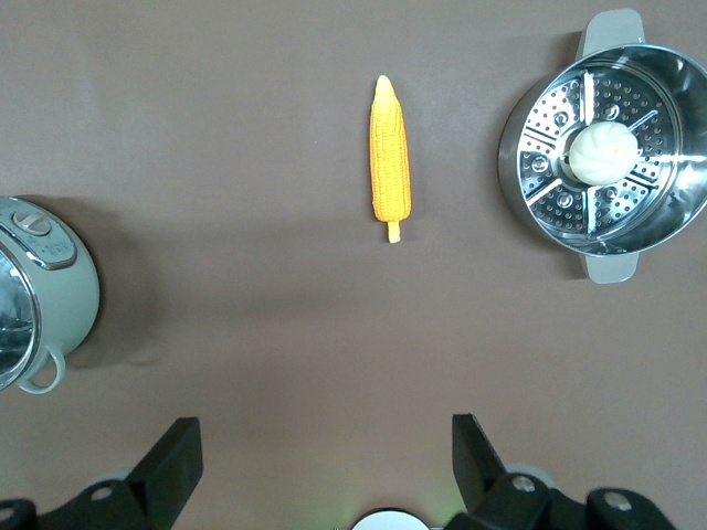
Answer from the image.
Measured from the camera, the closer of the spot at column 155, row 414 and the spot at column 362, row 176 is the spot at column 362, row 176.
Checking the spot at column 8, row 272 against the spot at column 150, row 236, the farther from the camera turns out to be the spot at column 150, row 236.
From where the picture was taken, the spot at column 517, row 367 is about 639 mm away.
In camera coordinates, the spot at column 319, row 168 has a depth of 581 mm.
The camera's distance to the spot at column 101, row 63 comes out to 556 mm.
